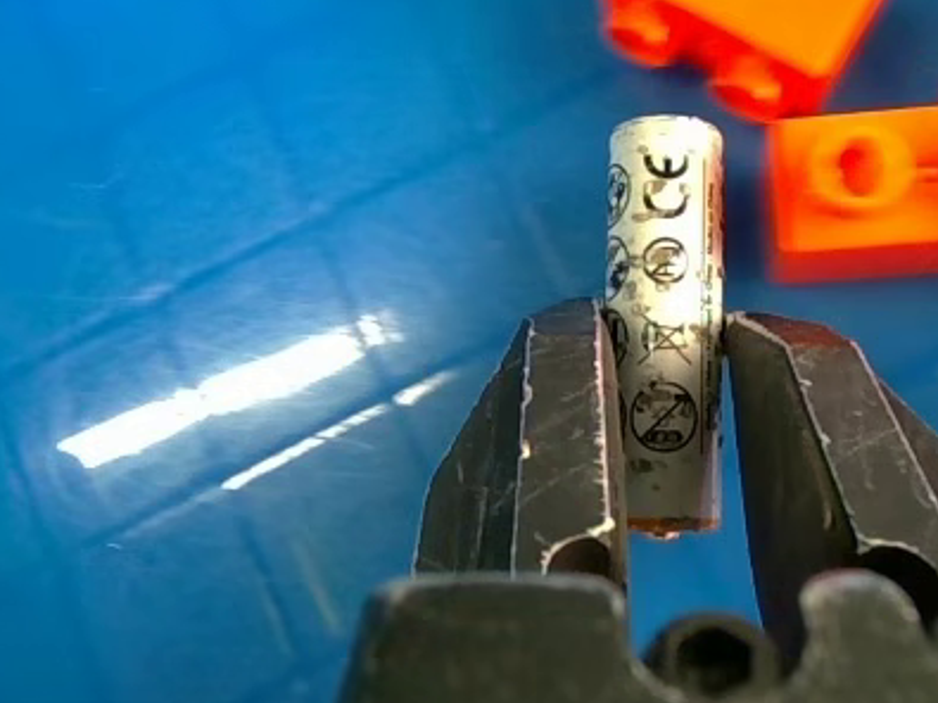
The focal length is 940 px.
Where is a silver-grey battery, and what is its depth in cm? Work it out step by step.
Pixel: (666, 281)
Opposite edges: (663, 117), (663, 535)
Span in the image = 535 - 117 = 418 px
Actual span ≈ 5.1 cm
Depth = focal length × actual span / span in the image = 940 × 5.1 / 418 = 11.5 cm
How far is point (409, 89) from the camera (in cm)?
13.7
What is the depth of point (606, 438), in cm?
7.5
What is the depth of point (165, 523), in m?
0.128
